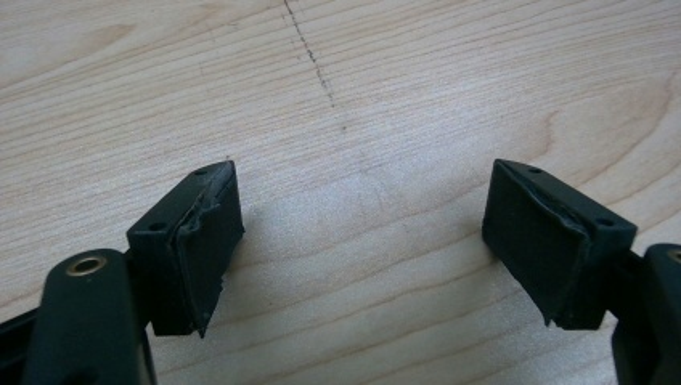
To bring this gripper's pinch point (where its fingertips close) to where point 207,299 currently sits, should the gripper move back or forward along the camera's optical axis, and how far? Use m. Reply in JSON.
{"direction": "back", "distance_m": 0.035}

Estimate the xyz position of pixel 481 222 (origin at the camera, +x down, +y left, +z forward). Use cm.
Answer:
(0.9, -4.2, 10.5)

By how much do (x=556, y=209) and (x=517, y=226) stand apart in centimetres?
1.1

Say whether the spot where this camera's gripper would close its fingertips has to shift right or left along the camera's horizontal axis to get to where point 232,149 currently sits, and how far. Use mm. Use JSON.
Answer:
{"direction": "left", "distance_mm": 41}

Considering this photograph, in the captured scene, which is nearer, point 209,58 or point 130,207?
point 130,207

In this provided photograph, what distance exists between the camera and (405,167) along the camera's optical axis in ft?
0.370

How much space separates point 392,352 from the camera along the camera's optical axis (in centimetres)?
9.0

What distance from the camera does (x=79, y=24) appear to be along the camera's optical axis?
0.455ft

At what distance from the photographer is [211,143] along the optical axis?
11.6 cm

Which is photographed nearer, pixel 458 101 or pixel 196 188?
pixel 196 188

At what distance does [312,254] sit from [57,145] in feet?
0.307

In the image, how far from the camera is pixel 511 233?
3.22 inches

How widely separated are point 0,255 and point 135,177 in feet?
0.134

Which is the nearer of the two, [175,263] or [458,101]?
[175,263]

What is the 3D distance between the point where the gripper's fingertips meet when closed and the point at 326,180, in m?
0.010

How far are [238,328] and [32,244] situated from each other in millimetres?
66

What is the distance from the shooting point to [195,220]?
6.9 cm

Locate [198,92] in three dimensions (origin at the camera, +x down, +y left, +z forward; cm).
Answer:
(-3.6, 5.1, 12.5)

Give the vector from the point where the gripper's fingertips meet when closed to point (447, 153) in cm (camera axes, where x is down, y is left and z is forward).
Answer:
(-0.8, -3.1, 0.8)

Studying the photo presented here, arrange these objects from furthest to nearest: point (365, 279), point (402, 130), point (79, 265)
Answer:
1. point (402, 130)
2. point (365, 279)
3. point (79, 265)

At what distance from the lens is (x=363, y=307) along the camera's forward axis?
0.310ft

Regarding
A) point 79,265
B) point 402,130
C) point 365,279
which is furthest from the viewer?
point 402,130

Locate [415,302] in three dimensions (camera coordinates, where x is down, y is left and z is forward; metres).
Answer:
(0.030, -0.020, 0.095)

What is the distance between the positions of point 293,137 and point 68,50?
0.318 feet

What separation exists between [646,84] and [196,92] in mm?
167

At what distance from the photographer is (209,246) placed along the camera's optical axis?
0.242 feet

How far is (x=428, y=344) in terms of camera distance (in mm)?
91
